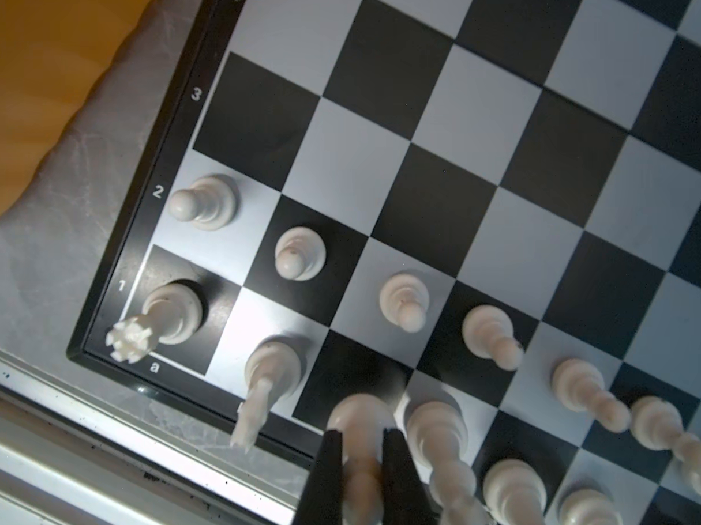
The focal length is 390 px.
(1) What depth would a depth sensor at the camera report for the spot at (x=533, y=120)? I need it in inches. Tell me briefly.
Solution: Close to 4.8 inches.
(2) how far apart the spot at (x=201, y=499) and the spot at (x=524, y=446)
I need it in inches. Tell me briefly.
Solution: Straight line: 5.4 inches.
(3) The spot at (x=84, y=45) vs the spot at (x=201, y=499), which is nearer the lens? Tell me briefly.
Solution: The closer one is the spot at (x=84, y=45).
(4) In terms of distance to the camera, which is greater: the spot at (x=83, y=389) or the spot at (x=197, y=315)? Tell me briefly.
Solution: The spot at (x=83, y=389) is the farther one.
